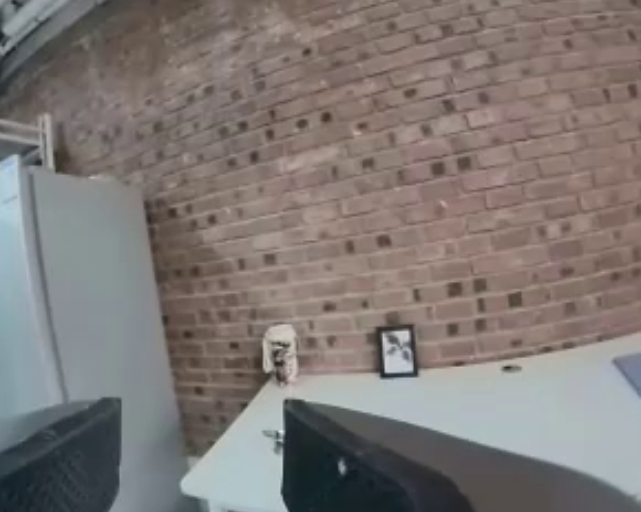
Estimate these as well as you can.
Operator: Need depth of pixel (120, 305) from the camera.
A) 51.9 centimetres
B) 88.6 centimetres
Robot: B
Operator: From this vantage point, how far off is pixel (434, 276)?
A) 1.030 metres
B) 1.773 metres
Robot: A
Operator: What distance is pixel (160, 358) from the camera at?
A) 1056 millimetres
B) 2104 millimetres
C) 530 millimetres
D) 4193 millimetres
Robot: A
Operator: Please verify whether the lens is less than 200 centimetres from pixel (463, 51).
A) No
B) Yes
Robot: B
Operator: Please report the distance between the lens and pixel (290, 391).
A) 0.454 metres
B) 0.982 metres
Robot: B
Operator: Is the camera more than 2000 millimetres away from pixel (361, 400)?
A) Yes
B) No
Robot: B
